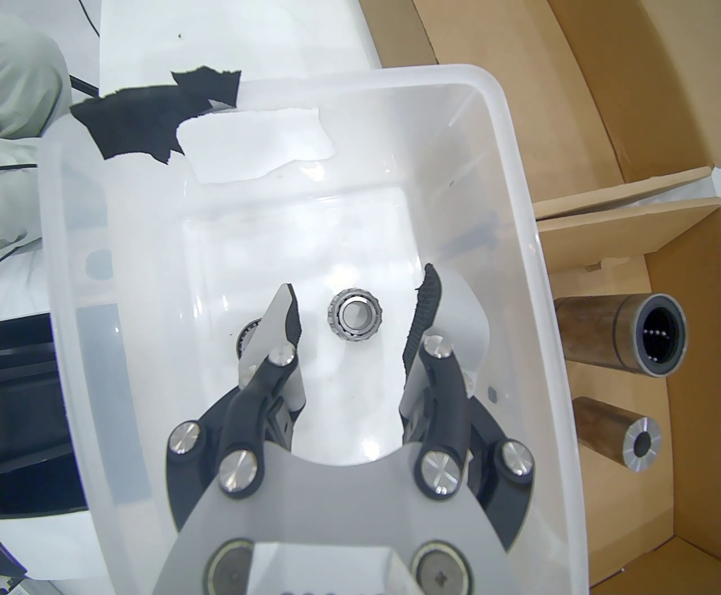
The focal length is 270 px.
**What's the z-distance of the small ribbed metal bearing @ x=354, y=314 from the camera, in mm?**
192 millimetres

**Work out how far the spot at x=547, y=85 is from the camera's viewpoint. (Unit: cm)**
22.5 centimetres

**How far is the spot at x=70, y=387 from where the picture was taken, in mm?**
89 millimetres

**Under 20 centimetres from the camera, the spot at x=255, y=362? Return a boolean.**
true

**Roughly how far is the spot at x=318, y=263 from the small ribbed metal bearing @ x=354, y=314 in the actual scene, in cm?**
4.6 centimetres

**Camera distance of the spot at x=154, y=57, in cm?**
19.8 centimetres

